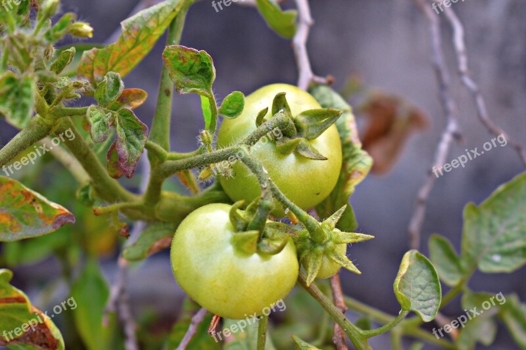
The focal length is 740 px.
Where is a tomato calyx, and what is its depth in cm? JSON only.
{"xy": [300, 127], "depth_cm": 29.7}
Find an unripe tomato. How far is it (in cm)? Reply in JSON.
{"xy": [278, 164], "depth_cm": 29.4}
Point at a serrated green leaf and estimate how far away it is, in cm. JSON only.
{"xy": [349, 163], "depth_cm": 34.3}
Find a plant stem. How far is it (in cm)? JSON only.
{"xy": [166, 88], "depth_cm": 33.4}
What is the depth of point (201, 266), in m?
0.272
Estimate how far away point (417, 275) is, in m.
0.325
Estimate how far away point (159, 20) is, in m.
0.325
